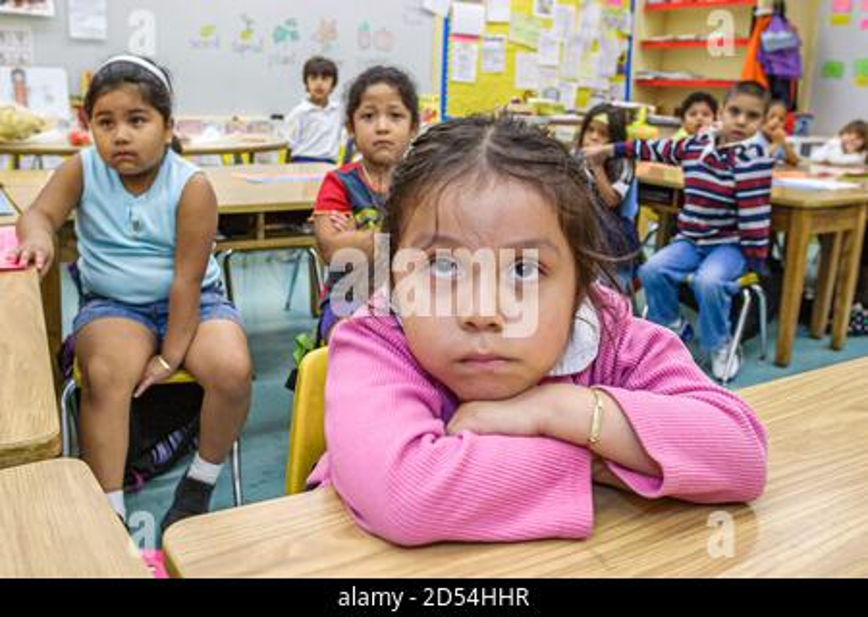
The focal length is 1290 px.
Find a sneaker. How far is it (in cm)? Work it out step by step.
Position in the image: (188, 502)
Edge pixels: (161, 529), (207, 482)
Size in the image = √((207 - 161)² + (529 - 482)²) = 66 px
Real size ≈ 13.8 cm
Distance from the camera = focal length · real size / size in the image = 1290 · 13.8 / 66 = 269.7 cm
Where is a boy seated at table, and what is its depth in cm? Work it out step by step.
Position in the image: (712, 220)
Edge pixels: (712, 371), (739, 81)
Size in the image = √((739 - 712)² + (371 - 81)²) = 291 px
Real size ≈ 89.7 cm
Distance from the camera = focal length · real size / size in the image = 1290 · 89.7 / 291 = 397.6 cm
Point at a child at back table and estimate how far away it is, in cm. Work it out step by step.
Position in the image: (141, 280)
Edge pixels: (110, 60), (176, 519)
Size in the image = √((176 - 110)² + (519 - 60)²) = 464 px
Real size ≈ 97.0 cm
Distance from the camera = focal length · real size / size in the image = 1290 · 97.0 / 464 = 269.7 cm
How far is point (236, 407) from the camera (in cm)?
269.2
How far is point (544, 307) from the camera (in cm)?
168.5
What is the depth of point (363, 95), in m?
3.133
